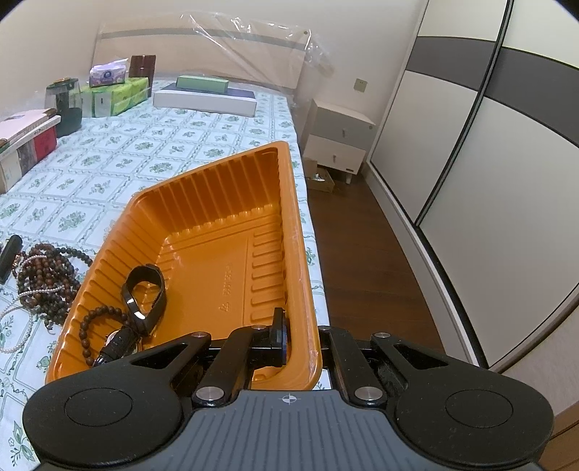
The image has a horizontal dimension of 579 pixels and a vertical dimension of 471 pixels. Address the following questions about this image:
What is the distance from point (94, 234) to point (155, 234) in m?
0.098

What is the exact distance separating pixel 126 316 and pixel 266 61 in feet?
5.842

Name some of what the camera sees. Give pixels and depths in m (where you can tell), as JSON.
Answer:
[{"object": "brown bead bracelet", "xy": [98, 319]}, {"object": "orange plastic tray", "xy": [232, 203], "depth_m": 0.302}, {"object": "black watch", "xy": [141, 294], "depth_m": 0.245}, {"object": "wardrobe", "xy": [470, 145], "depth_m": 0.952}, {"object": "nightstand", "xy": [340, 138], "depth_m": 1.608}]

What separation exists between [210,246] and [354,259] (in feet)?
3.464

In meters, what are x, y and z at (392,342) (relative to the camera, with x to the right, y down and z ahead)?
(0.033, 0.029, 0.078)

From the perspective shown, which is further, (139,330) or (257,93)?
(257,93)

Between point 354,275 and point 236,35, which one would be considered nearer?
point 354,275

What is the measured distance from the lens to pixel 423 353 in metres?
0.068

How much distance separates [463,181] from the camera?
3.311 feet

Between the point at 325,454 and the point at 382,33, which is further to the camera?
the point at 382,33

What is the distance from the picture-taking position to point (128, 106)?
2.287 ft

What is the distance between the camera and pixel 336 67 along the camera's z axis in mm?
1554

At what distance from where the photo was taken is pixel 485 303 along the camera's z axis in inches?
32.45

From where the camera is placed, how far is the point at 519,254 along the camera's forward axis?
692 mm

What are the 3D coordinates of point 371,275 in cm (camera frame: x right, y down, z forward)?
(38.1, 11.2, 120.1)

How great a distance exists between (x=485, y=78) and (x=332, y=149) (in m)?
1.067

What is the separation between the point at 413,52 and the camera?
1.361m

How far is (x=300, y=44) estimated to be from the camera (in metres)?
1.397
